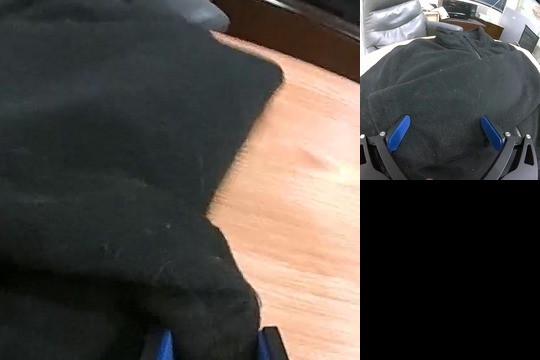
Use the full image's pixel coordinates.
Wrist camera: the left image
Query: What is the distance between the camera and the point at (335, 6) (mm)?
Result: 1165
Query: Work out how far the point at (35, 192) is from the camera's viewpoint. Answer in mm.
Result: 140
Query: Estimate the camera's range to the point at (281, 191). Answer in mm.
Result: 241
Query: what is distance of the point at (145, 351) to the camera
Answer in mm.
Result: 96
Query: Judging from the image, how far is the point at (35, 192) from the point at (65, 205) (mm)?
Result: 18
